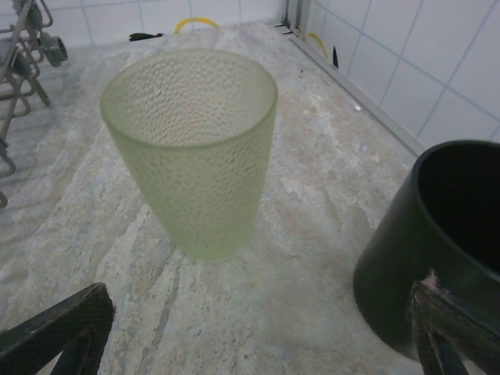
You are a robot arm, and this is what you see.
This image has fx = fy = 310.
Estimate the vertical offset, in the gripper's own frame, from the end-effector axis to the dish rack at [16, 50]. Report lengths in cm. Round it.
7 up

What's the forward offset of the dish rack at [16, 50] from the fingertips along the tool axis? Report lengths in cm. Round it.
19

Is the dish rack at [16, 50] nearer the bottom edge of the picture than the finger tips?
no

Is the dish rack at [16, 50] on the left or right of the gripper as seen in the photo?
left

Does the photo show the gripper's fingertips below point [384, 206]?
yes

